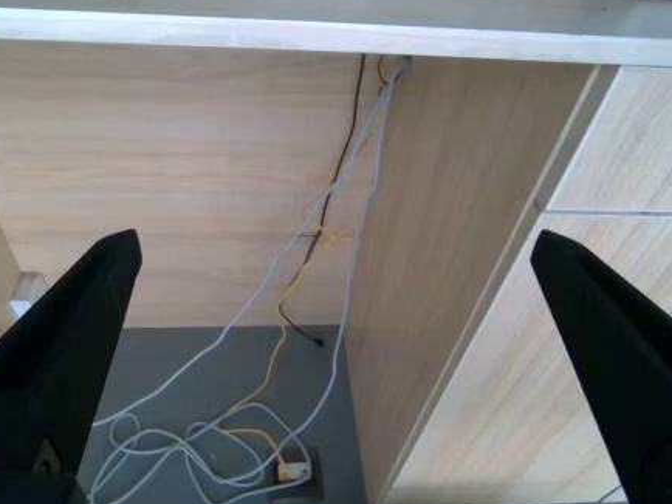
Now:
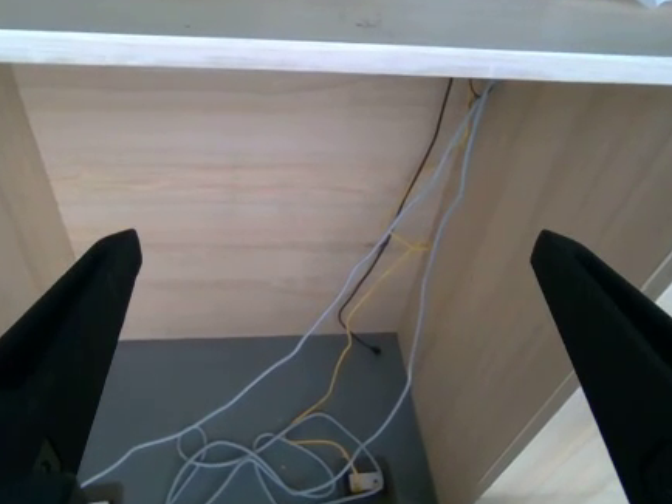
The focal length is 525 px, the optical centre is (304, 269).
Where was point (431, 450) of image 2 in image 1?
[362, 442]
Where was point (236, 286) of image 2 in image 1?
[174, 275]
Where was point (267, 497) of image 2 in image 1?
[193, 484]
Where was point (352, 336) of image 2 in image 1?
[291, 327]
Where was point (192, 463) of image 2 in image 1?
[122, 449]
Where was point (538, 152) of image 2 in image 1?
[430, 138]
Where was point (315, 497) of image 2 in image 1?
[241, 485]
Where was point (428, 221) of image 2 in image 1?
[357, 211]
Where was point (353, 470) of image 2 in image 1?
[280, 459]
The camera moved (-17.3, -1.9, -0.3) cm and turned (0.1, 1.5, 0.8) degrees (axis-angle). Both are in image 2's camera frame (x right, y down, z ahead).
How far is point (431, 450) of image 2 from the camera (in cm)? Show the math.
Same point in image 1: (362, 442)
Lens distortion: small
Corrected for the turn = (362, 442) rotated by (-0.1, -1.5, -0.8) degrees = (351, 442)
Shift in x = 351 − 431 = -80 px
Pixels from centre = 351 − 304 = 47 px
Depth = (focal length × move right − pixels from centre × move ahead) ÷ shift = (525 × (-17.3) − 47 × (-0.3)) ÷ (-80) = (-9082.5 − (-14.1)) ÷ (-80) = -9068.4 ÷ (-80) = 113.4 cm
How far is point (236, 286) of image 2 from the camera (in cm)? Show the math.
Same point in image 1: (174, 275)
Lens distortion: small
Corrected for the turn = (174, 275) rotated by (-0.1, -1.5, -0.8) degrees = (159, 278)
Shift in x = 159 − 236 = -77 px
Pixels from centre = 159 − 304 = -145 px
Depth = (focal length × move right − pixels from centre × move ahead) ÷ shift = (525 × (-17.3) − (-145) × (-0.3)) ÷ (-77) = (-9082.5 − 43.5) ÷ (-77) = -9126 ÷ (-77) = 118.5 cm
